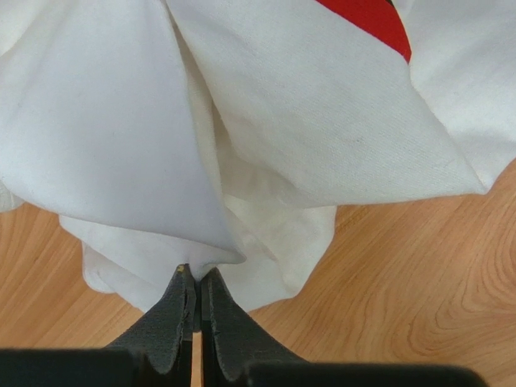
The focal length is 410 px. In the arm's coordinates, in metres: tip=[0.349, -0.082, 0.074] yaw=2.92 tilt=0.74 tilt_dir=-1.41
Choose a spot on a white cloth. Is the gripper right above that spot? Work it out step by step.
White cloth: pixel (186, 120)
Going straight down, the gripper lands at: (240, 242)
Offset right in the image ≈ 0.001 m
Offset up in the image ≈ 0.056 m
Image right, in the arm's axes = (cos(yaw), sin(yaw)) = (cos(2.92), sin(2.92)) = (-0.976, 0.220)
Image up, in the arm's axes = (-sin(yaw), cos(yaw)) = (-0.220, -0.976)
Move = offset right × image right + offset up × image up = 0.001 × (-0.976, 0.220) + 0.056 × (-0.220, -0.976) = (-0.013, -0.054) m
Goal = tip + move = (0.349, -0.082) + (-0.013, -0.054) = (0.336, -0.136) m
Distance to move = √((-0.013)² + (-0.054)²) = 0.056 m
Lined up (within 0.02 m)? 0.056 ≥ 0.02, so no
